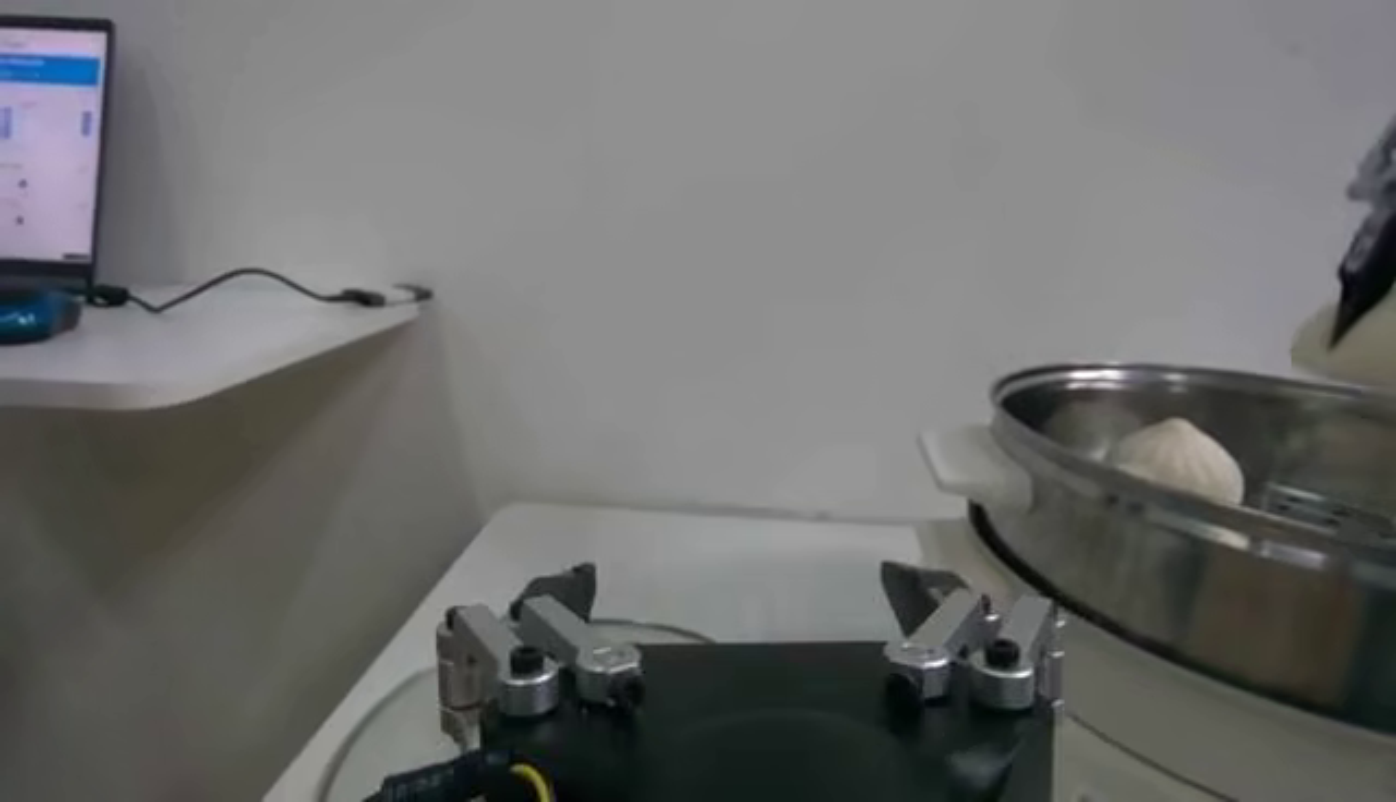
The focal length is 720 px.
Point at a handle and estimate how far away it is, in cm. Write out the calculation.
Position in the image: (976, 471)
Opposite edges: (930, 468), (1019, 468)
Span in the image = 1019 - 930 = 89 px
Real span ≈ 4.4 cm
Distance = focal length · real span / span in the image = 720 · 4.4 / 89 = 35.6 cm
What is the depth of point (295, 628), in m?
0.900
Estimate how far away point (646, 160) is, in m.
0.691
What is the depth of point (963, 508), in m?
0.753
